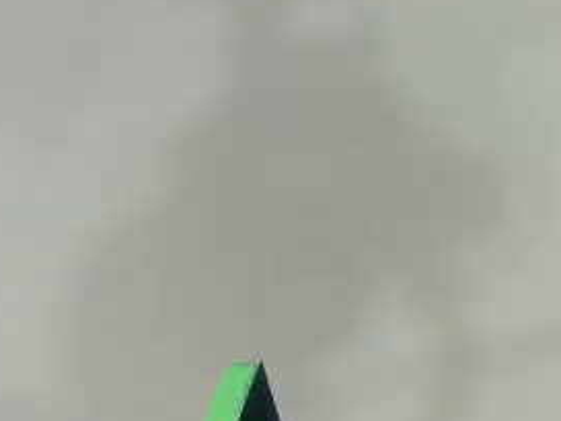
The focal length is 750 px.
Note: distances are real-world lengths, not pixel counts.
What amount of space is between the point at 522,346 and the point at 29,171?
23.2 cm

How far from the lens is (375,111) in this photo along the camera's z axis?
0.988ft

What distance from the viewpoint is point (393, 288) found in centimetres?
32.0

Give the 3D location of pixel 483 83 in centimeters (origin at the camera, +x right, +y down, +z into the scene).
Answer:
(8.4, -5.3, 29.9)

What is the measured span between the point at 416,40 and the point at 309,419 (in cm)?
17.6

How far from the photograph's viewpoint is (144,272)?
0.316m

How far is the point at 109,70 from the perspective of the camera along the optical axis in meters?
0.295

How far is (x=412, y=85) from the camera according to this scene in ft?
0.981

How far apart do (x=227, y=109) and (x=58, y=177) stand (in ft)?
0.253

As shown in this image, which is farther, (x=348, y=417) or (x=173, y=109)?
(x=348, y=417)

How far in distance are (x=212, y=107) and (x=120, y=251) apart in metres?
0.073

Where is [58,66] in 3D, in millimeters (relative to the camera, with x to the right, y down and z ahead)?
(-93, -57, 295)

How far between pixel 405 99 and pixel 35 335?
0.633ft

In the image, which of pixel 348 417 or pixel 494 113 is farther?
pixel 348 417

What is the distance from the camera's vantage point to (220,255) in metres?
0.315

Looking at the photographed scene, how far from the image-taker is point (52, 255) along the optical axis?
0.314m

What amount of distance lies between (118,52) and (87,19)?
0.019 m

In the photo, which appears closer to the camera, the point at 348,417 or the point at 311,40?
the point at 311,40

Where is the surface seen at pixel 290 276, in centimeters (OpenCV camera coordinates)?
(0.4, 2.8, 31.8)

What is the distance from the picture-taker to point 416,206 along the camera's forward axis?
31.1cm

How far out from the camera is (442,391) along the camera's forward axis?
0.334m
